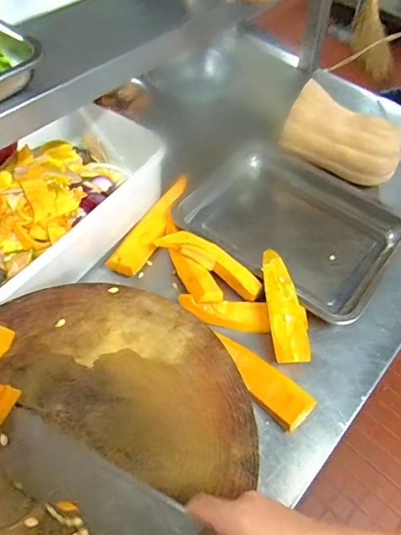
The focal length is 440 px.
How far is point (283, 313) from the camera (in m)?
0.605
